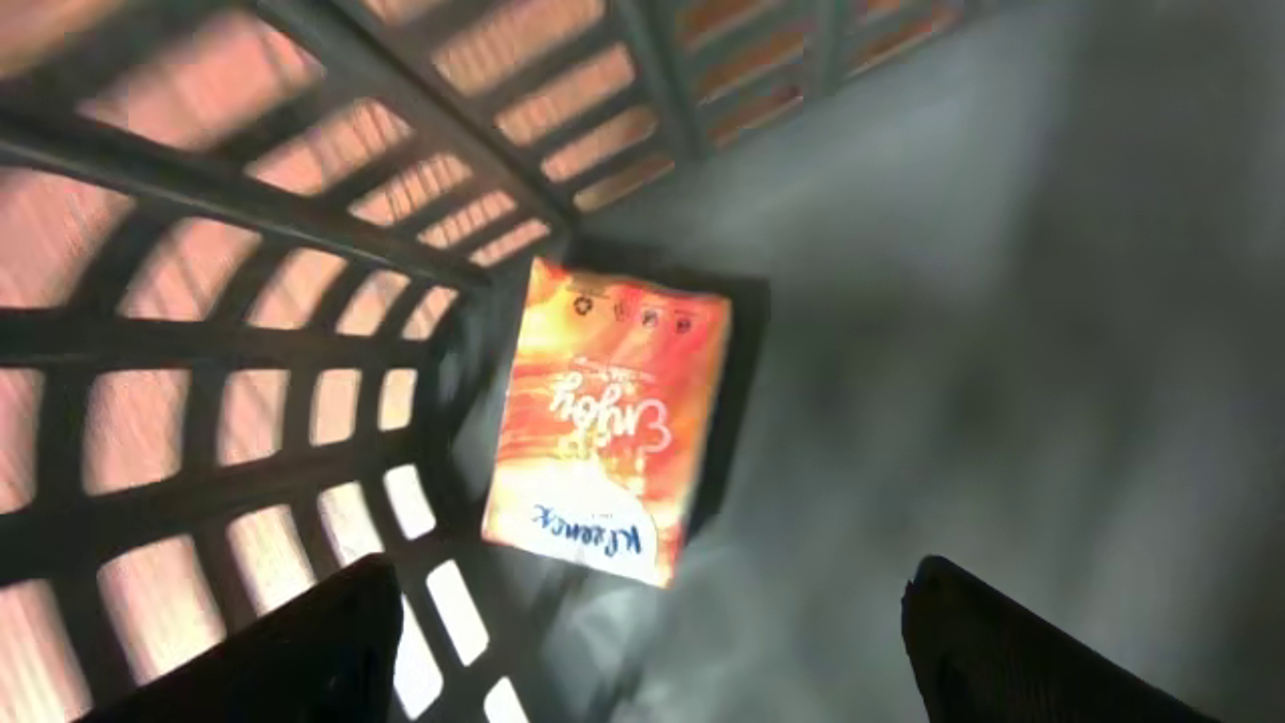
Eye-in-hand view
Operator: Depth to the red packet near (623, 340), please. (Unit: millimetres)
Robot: About 161 millimetres
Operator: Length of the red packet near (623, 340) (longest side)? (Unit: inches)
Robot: About 2.8 inches
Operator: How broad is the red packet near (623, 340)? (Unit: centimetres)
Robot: About 5.0 centimetres
